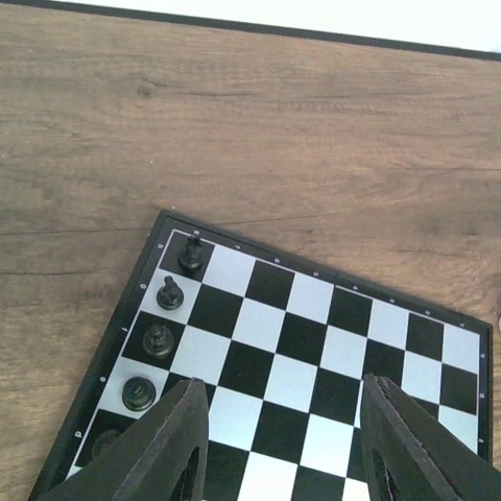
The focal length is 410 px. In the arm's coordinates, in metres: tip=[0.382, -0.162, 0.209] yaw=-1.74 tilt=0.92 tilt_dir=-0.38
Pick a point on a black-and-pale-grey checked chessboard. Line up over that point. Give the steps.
Black-and-pale-grey checked chessboard: at (300, 334)
Where the gripper would land: (205, 436)
Gap right in the picture ≈ 0.061 m
Gap up in the picture ≈ 0.066 m
Picture right, in the arm's axes = (cos(yaw), sin(yaw)) = (cos(-1.74), sin(-1.74)) = (-0.168, -0.986)
Picture up, in the arm's axes = (-sin(yaw), cos(yaw)) = (0.986, -0.168)
Move = gap right × picture right + gap up × picture up = 0.061 × (-0.168, -0.986) + 0.066 × (0.986, -0.168) = (0.055, -0.071) m
Goal = tip + move = (0.382, -0.162) + (0.055, -0.071) = (0.437, -0.233) m
Length of the move = √(0.055² + (-0.071)²) = 0.090 m
Lined up already (within 0.02 m)? 0.090 ≥ 0.02, so no
